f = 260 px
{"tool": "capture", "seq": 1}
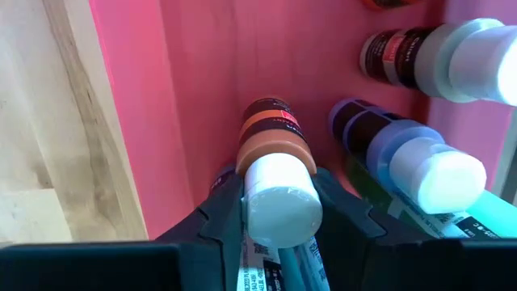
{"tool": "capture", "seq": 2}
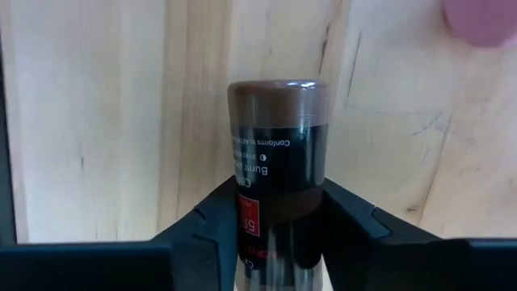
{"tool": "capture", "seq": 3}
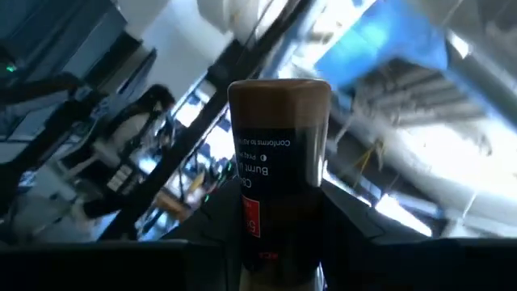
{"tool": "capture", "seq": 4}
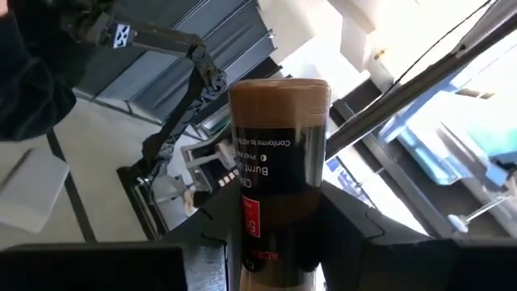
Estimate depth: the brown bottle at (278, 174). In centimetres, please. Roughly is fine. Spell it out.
eight centimetres
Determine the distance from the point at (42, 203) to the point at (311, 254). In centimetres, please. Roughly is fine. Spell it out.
sixty-five centimetres
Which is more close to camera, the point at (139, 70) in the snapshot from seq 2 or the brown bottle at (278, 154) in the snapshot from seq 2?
the brown bottle at (278, 154) in the snapshot from seq 2
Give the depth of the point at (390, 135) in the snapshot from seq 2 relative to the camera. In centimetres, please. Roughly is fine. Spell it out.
ten centimetres
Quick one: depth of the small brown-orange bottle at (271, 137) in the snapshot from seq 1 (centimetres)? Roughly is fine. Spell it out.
eleven centimetres
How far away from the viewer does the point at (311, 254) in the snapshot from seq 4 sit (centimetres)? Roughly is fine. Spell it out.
nine centimetres
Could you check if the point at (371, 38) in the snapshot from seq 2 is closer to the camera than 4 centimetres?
no
